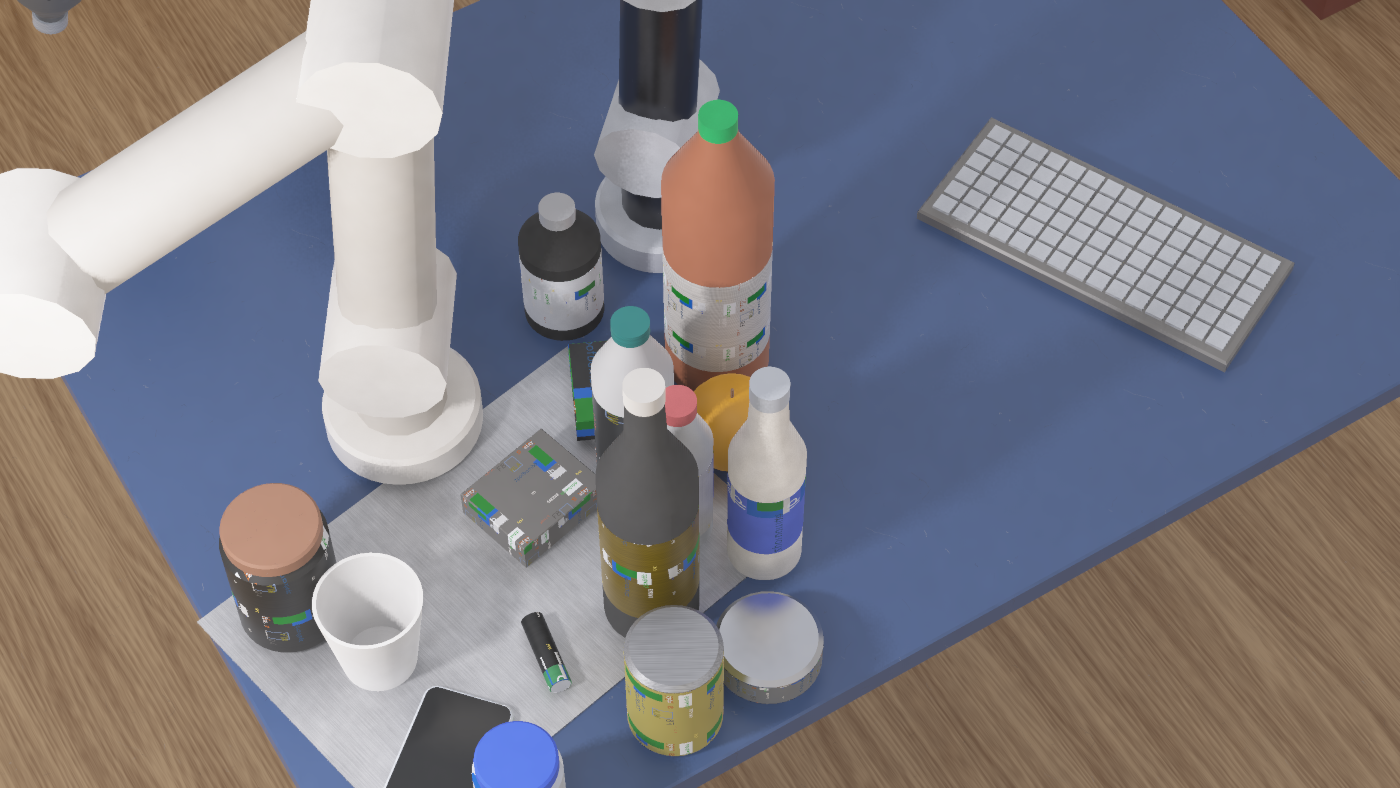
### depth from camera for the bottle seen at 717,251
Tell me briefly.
Somewhere near 2.0 metres.

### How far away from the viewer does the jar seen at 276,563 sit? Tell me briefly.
Maybe 1.9 metres.

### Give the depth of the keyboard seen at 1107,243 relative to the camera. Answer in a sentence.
The keyboard seen at 1107,243 sits about 2.2 metres away.

